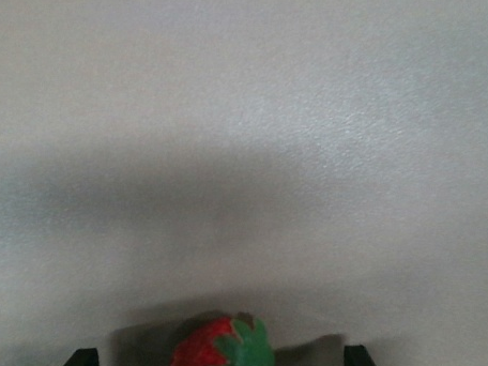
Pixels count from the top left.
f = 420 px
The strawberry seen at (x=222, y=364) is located 1.2 inches from the end effector's fingertips.
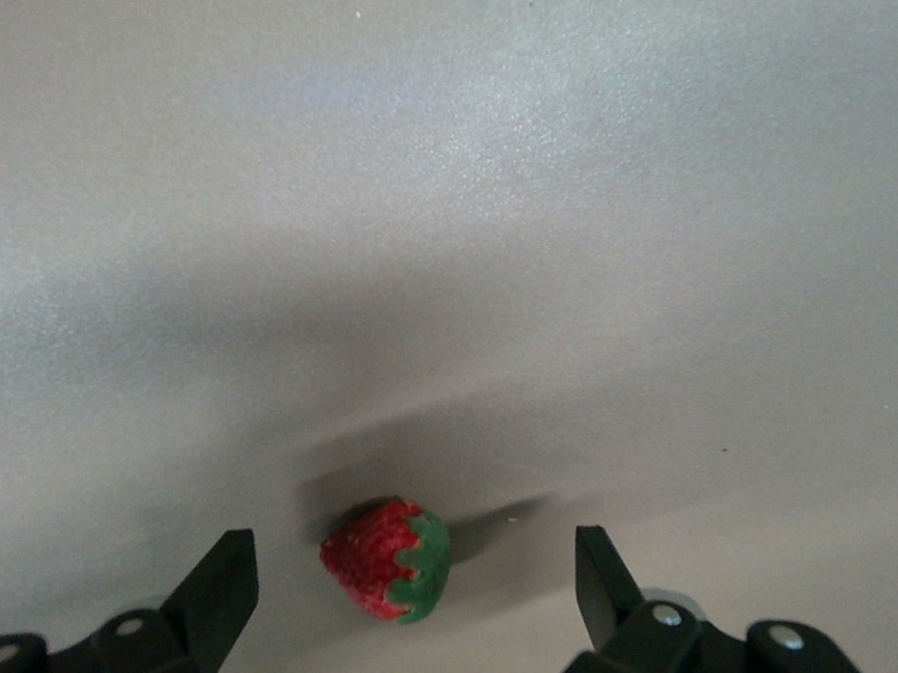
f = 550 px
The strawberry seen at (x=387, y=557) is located 0.7 inches from the end effector's fingertips.
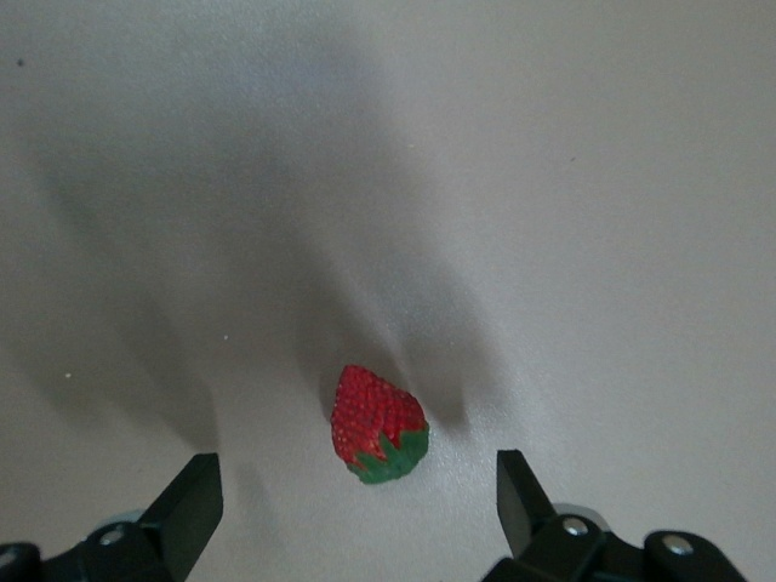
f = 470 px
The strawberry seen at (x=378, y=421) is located 1.1 inches from the end effector's fingertips.
